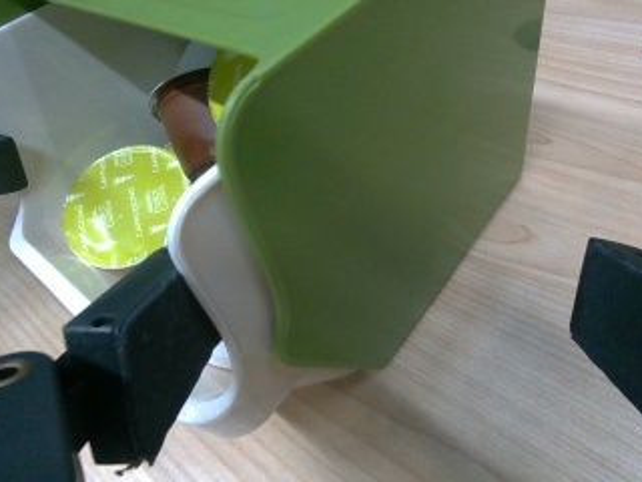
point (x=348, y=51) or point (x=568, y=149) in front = point (x=348, y=51)
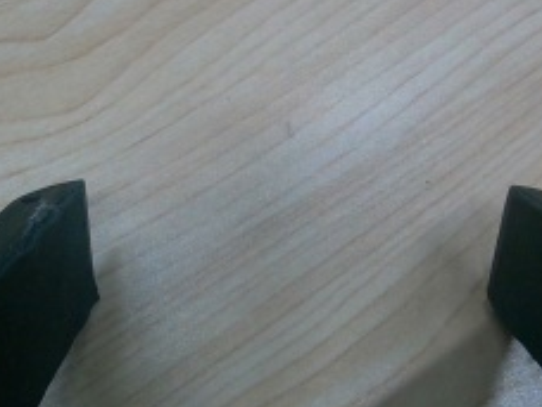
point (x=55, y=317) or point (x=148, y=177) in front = point (x=55, y=317)
